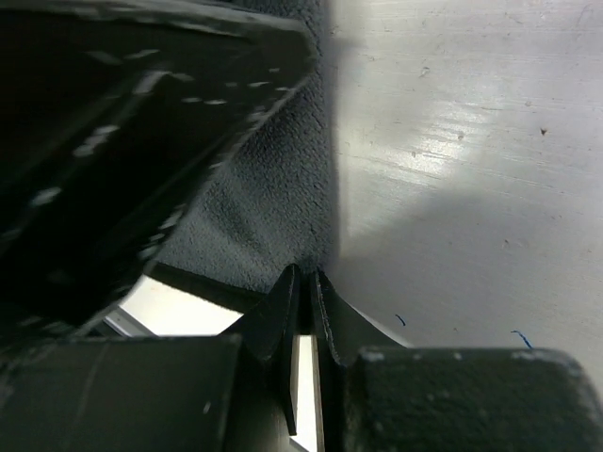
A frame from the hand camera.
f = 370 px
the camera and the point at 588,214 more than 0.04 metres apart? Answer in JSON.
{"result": true}
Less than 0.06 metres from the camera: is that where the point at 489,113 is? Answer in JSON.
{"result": false}
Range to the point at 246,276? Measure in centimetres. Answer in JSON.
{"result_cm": 16.8}
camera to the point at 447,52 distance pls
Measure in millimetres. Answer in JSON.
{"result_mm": 90}
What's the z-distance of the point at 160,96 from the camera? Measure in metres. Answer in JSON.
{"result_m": 0.070}
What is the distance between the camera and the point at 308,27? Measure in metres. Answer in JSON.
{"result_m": 0.110}
